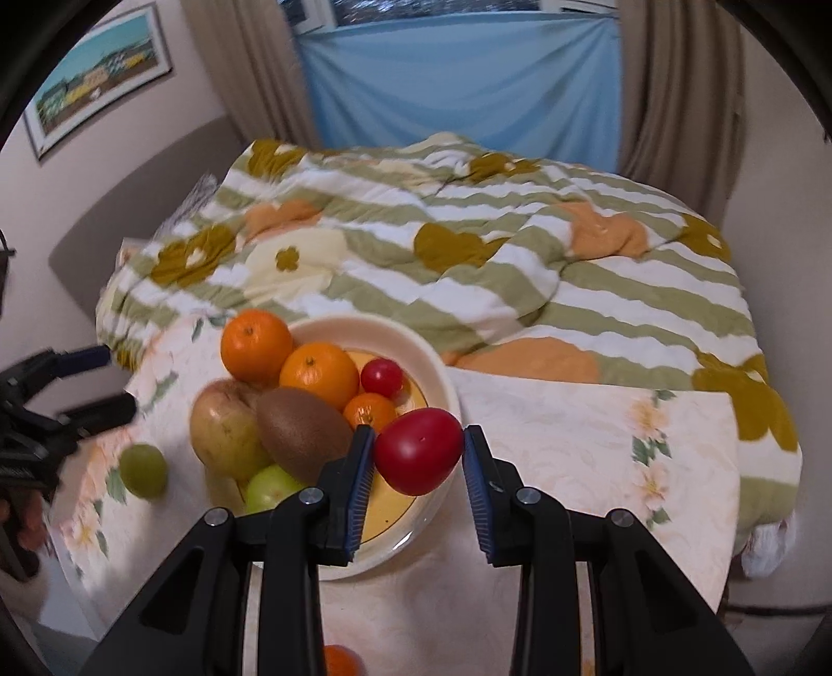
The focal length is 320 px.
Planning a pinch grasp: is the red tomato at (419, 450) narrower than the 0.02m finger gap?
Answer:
no
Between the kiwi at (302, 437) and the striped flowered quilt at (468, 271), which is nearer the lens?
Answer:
The kiwi, by the look of it.
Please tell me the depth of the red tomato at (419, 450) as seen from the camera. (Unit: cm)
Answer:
It's roughly 10.5cm from the lens.
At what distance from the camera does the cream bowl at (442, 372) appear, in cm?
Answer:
The cream bowl at (442, 372) sits about 21.0cm away.
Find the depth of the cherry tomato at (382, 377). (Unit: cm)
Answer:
21.9cm.
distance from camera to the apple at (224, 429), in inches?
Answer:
Depth: 6.5in.
